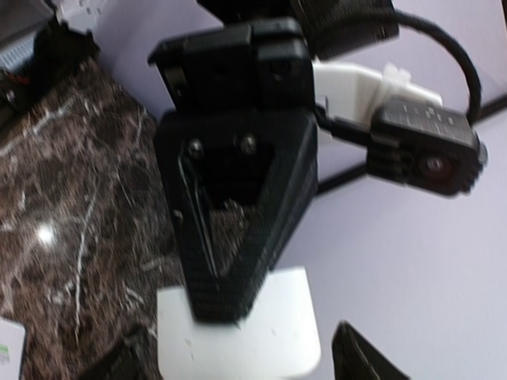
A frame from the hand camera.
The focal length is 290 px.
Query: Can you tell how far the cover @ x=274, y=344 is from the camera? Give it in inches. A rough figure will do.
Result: 3 in
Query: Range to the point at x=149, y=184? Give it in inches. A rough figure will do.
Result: 22 in
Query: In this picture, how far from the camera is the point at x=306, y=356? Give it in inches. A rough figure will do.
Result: 3 in
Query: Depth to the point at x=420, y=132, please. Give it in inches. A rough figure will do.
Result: 4 in
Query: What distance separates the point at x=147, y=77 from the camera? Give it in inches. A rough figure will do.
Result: 25 in
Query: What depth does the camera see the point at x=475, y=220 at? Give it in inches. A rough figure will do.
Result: 22 in
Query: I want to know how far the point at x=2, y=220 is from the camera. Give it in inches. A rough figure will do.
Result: 11 in
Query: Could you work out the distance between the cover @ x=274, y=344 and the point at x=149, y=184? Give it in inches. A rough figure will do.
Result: 21 in
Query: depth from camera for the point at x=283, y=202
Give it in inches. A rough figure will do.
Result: 4 in
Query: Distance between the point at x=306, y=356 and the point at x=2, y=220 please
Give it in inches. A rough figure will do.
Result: 16 in
